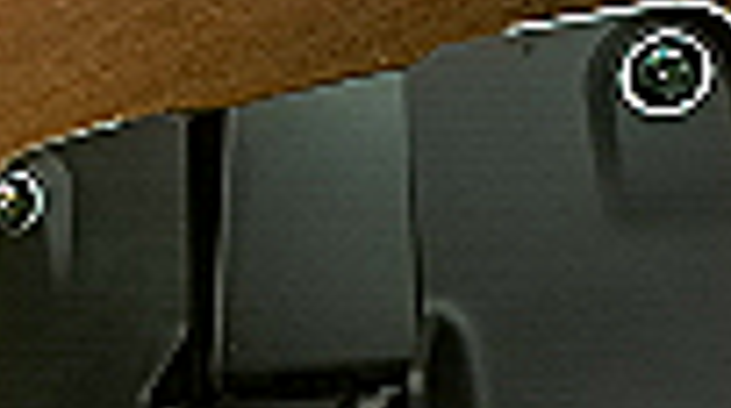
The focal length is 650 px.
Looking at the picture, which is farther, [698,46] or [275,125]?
[275,125]

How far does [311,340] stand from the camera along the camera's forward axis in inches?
18.57

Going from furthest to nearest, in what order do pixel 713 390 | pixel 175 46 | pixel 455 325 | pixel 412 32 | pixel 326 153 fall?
pixel 175 46
pixel 412 32
pixel 326 153
pixel 455 325
pixel 713 390

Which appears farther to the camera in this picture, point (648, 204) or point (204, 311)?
point (204, 311)

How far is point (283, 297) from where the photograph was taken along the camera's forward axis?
0.492 m

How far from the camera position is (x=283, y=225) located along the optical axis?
50.2 cm

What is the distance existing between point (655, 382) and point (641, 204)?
109mm

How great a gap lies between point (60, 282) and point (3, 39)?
53.4 centimetres

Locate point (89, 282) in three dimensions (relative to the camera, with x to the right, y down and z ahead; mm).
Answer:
(-225, 66, 552)

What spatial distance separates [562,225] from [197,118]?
308 millimetres

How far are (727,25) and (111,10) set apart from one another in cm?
77.4

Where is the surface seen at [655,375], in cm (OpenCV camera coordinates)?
(17.3, 10.3, 36.9)

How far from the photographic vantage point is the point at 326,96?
0.508m

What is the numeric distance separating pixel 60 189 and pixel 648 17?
48.2 cm

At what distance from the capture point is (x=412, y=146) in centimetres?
44.9

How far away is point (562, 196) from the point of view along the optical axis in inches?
15.94

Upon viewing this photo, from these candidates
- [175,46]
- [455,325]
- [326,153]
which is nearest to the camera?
[455,325]

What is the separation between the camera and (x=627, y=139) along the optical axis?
0.394 meters

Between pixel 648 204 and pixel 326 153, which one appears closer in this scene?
pixel 648 204

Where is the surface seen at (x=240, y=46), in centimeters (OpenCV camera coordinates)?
(-15.0, -19.1, 81.4)

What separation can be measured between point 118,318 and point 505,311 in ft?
1.034

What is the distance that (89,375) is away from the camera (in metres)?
0.537

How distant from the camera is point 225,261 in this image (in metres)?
0.524
